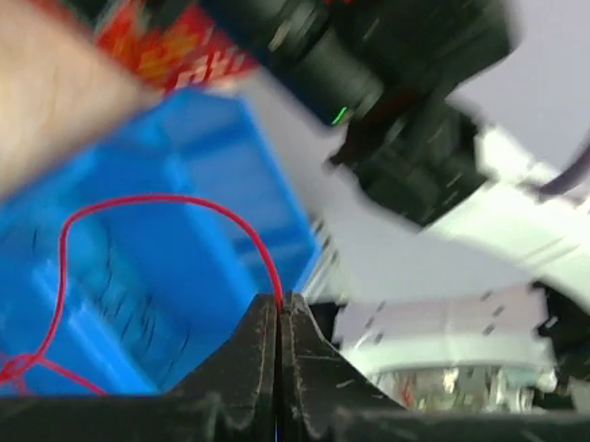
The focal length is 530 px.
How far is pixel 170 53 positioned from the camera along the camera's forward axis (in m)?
0.53

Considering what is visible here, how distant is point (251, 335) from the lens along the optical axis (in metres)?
0.11

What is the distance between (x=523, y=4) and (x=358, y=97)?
1.517 feet

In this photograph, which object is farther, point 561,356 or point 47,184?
point 561,356

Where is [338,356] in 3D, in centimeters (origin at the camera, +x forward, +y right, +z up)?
(9.7, 0.8, -2.5)

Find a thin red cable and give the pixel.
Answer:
(149, 200)

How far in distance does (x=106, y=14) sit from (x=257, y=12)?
7.1cm

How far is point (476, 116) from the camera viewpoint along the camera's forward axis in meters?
0.34

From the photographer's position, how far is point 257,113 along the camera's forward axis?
813mm

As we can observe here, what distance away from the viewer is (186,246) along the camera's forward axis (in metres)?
0.47

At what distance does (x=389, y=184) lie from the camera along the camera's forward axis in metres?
0.30

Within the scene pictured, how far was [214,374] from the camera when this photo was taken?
0.09 metres

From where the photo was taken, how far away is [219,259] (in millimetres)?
466

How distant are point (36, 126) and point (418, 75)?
35.2 cm

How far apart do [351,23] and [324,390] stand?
0.22m

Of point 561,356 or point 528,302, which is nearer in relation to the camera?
point 561,356

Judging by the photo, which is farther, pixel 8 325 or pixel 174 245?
pixel 174 245

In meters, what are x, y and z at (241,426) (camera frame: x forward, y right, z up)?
(0.042, -0.004, -0.017)
